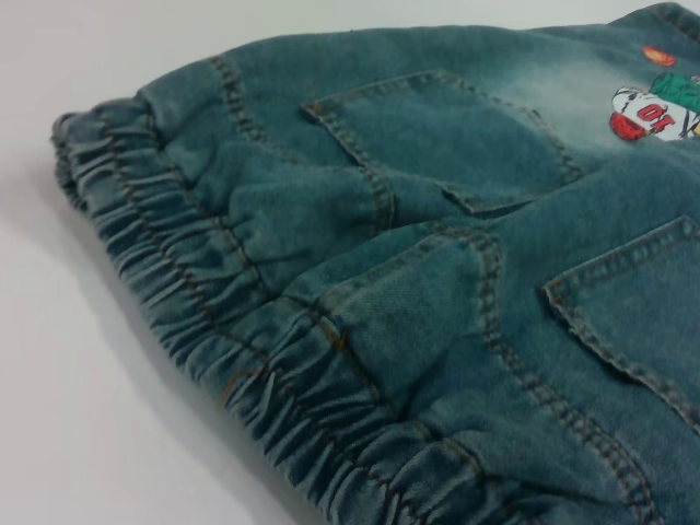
is the spot at (37, 298) further away than 160 millimetres from cam
A) Yes B) No
A
quick check: the spot at (532, 372) or the spot at (351, 126) closer to cam?
A) the spot at (532, 372) B) the spot at (351, 126)
A
Guess how far the spot at (475, 499) is from the lens.
A) 231 millimetres B) 445 millimetres
A
distance camera the spot at (35, 300)
A) 430 millimetres B) 276 millimetres C) 673 millimetres
B
Could you work out the distance between the spot at (475, 499) and the spot at (546, 456)?
A) 49 millimetres B) 33 millimetres
B
Depth to the spot at (79, 350), please.
A) 410 millimetres B) 174 millimetres C) 267 millimetres
C
